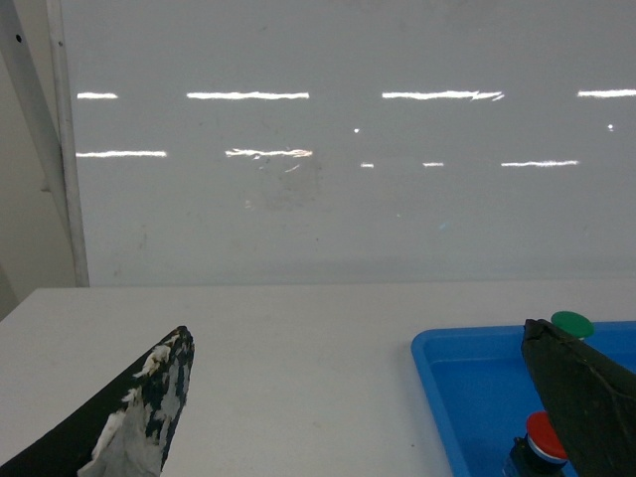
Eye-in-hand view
The displacement from the fingertips to the shallow blue tray in the end-effector frame is 14.4 centimeters right, 27.6 centimeters down and 21.7 centimeters forward.
The Euclidean distance from the gripper fingertips to the green-capped button is 38.9 centimeters.
